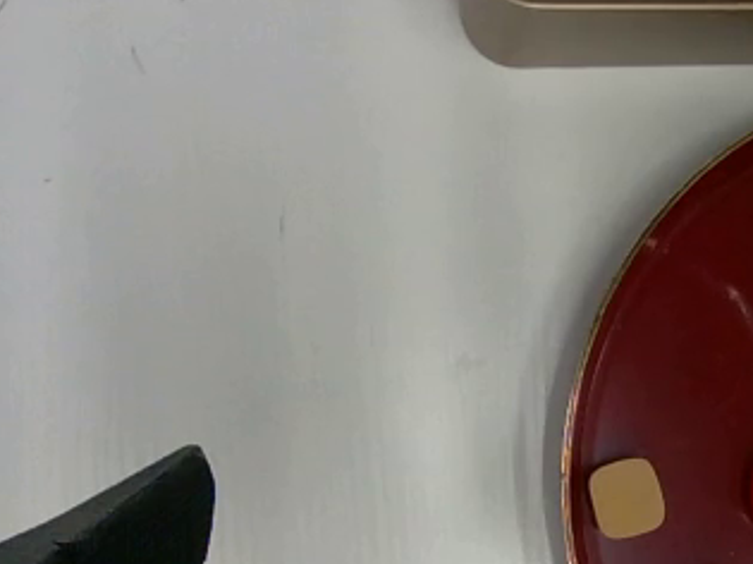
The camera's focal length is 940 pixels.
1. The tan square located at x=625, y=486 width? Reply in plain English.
About 0.025 metres, judging by the image.
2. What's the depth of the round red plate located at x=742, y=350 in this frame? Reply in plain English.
0.358 metres from the camera.
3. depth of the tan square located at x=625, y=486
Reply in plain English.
0.340 metres.
